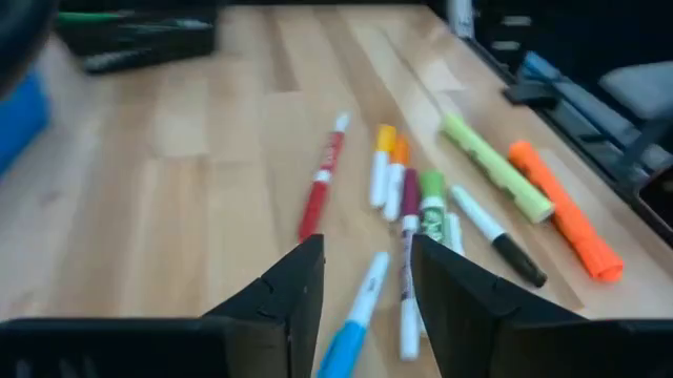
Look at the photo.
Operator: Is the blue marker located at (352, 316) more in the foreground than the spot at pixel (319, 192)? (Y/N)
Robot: Y
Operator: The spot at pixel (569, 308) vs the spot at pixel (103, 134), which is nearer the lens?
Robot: spot at pixel (569, 308)
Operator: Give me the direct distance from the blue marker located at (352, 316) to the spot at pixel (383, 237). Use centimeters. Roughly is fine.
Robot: 6
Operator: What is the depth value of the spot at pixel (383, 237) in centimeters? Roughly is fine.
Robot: 23
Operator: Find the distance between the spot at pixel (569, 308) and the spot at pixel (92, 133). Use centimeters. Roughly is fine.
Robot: 36
